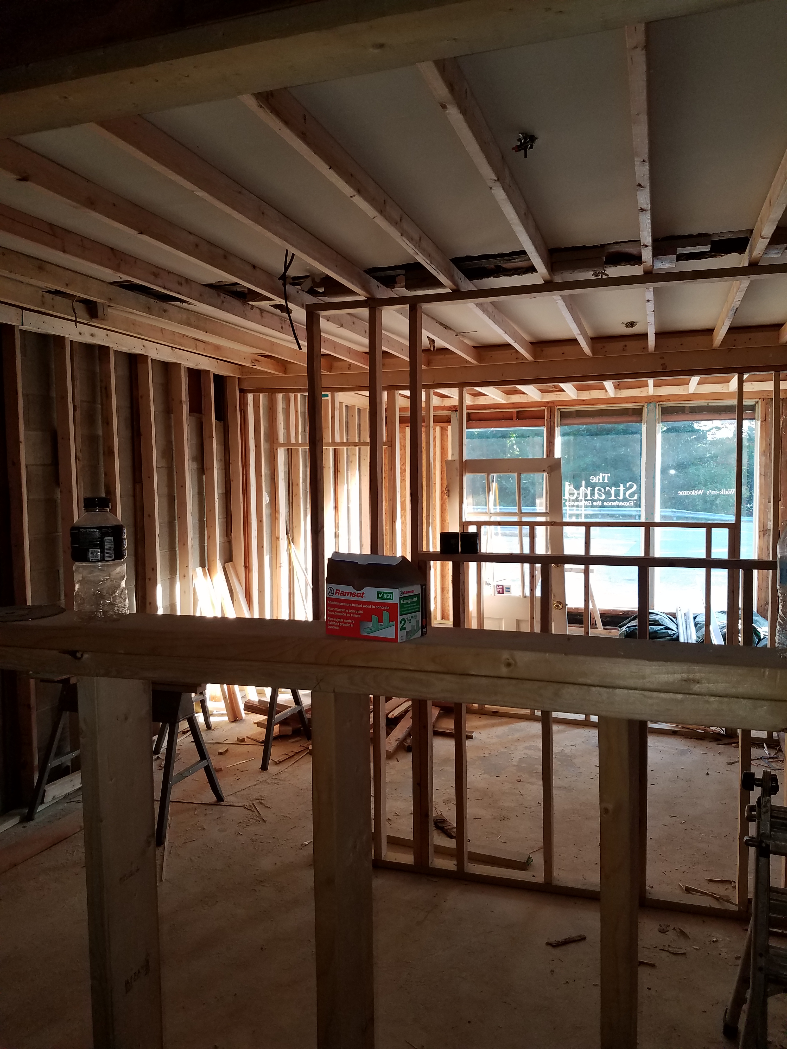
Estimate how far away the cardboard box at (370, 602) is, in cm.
114.1
